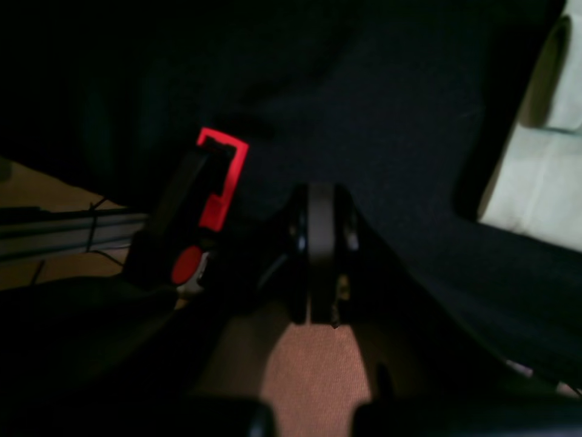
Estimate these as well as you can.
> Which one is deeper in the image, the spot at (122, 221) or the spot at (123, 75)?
the spot at (122, 221)
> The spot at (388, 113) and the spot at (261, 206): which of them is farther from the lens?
the spot at (261, 206)
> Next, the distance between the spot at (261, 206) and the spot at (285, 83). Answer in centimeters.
7.1 centimetres
